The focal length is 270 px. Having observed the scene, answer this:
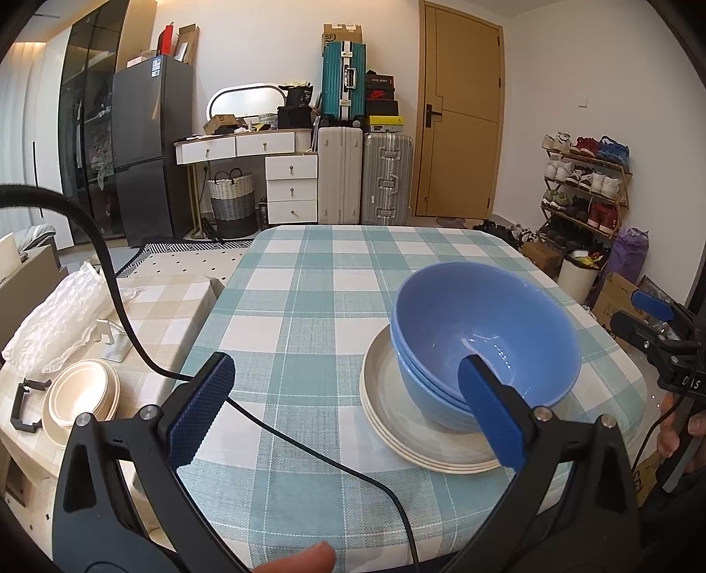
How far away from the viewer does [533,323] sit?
255mm

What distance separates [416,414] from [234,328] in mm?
319

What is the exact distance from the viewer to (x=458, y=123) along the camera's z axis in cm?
268.8

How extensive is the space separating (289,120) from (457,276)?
229.2cm

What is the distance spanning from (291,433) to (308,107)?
2.42 metres

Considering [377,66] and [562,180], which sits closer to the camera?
[562,180]

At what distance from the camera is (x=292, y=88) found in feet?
6.41

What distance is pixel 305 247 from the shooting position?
0.74m

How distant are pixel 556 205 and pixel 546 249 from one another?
435mm

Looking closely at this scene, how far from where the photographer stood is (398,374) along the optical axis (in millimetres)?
321

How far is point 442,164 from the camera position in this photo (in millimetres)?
2926

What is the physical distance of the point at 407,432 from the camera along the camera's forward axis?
25.4cm

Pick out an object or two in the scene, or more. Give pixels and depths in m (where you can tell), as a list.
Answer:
- green-checked table (318,282): 0.573 m
- low beige-checked side table (167,300): 0.667 m
- shoe rack (587,189)
- black cable (328,460)

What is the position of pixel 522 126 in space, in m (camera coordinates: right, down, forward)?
(2.170, -1.820, 2.399)

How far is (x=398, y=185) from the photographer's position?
2.36 metres

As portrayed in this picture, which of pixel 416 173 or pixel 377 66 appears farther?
pixel 416 173

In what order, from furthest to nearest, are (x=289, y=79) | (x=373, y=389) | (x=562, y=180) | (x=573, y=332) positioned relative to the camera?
1. (x=289, y=79)
2. (x=562, y=180)
3. (x=373, y=389)
4. (x=573, y=332)

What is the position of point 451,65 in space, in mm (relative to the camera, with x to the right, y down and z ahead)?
(1270, -2508, 2314)
